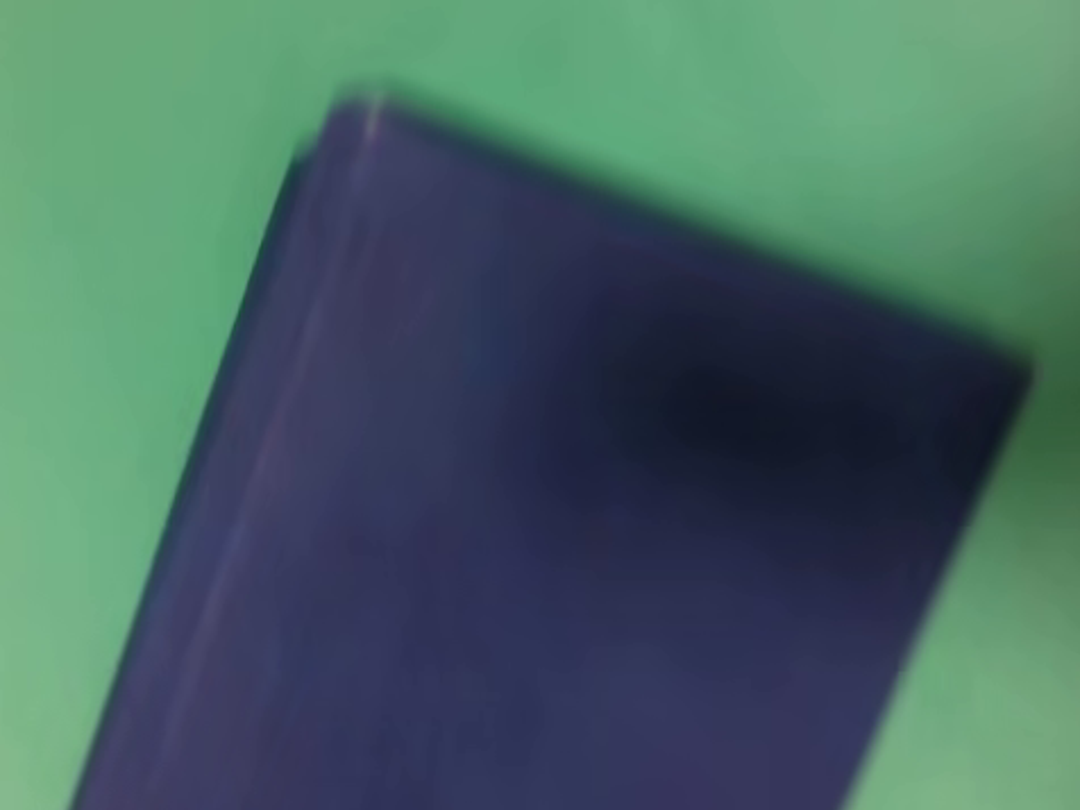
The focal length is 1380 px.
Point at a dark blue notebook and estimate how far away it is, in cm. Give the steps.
Location: (577, 550)
Edge pixels: (182, 479), (864, 753)
Span in pixels = √((864 − 182)² + (753 − 479)²) = 735 px
Actual span ≈ 16.0 cm
Depth = focal length × actual span / span in pixels = 1380 × 16.0 / 735 = 30.0 cm
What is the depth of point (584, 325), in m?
0.290
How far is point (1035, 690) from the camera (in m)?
0.314
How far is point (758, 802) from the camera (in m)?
0.305
